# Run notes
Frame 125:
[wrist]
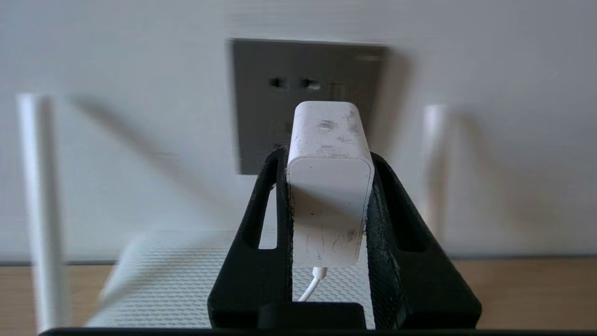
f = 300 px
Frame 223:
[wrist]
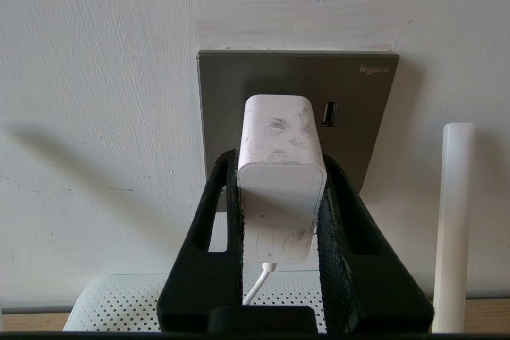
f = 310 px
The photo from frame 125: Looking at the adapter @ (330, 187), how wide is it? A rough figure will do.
roughly 3 cm
